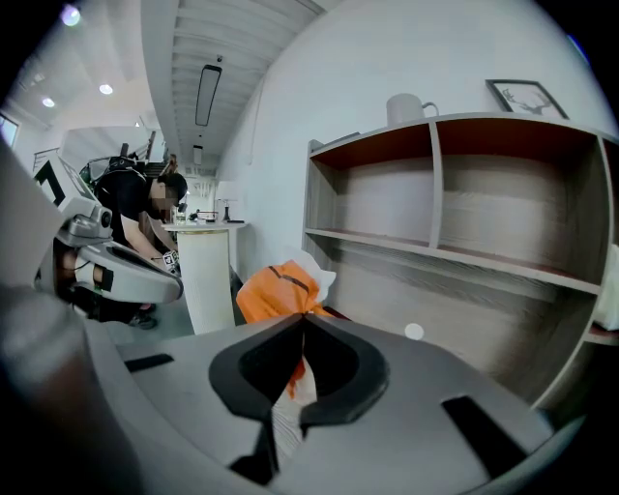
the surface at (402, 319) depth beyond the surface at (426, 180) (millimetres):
54
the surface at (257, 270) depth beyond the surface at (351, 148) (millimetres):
809
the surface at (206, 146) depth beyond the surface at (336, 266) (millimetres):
2372
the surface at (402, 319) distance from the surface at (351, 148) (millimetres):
451
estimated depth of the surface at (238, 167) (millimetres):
1590
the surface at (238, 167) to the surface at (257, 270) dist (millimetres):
1336
